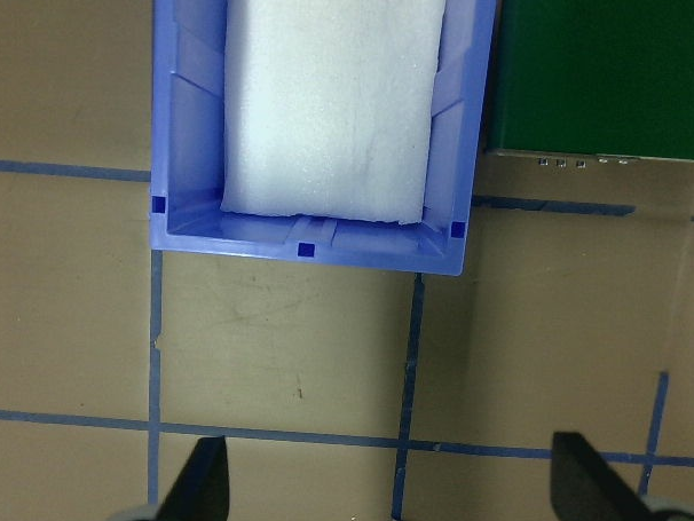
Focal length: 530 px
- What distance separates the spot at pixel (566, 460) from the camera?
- roughly 5.3 in
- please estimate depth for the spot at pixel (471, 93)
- roughly 12.7 in
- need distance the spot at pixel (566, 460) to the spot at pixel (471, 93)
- roughly 9.6 in
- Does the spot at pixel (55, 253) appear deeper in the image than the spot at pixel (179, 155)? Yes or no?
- yes
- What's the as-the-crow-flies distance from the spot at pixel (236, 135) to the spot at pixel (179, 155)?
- roughly 3.5 in
